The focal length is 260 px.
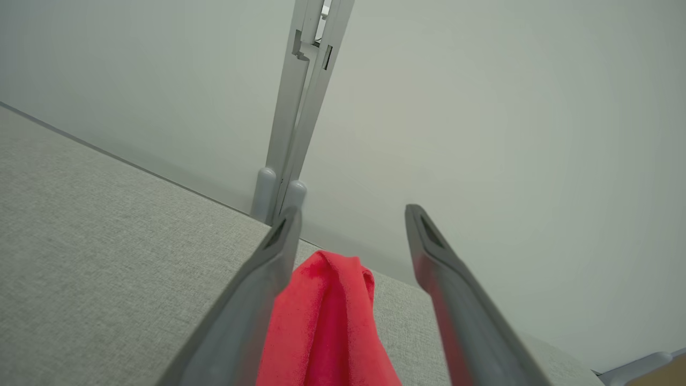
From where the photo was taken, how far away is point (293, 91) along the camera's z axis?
44.8 cm

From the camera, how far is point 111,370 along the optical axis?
151 millimetres

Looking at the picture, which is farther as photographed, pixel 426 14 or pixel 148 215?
pixel 426 14

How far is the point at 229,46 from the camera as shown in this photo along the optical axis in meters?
0.43

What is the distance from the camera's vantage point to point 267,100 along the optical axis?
46.6 cm

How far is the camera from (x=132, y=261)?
0.674 feet

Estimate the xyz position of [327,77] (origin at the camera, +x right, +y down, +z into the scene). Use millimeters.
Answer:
(-22, -185, 422)

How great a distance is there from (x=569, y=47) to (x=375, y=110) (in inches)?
10.61

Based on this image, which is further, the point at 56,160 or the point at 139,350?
the point at 56,160

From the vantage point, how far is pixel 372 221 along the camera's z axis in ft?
1.86

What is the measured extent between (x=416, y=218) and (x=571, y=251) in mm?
600

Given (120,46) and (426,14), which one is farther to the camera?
(120,46)

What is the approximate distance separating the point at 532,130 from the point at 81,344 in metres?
0.55

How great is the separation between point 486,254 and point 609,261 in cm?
23.2

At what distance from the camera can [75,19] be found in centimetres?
45.2

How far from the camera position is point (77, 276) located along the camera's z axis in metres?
0.18

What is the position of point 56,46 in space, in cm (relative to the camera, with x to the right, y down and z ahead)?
(-57.3, -29.4, 49.2)
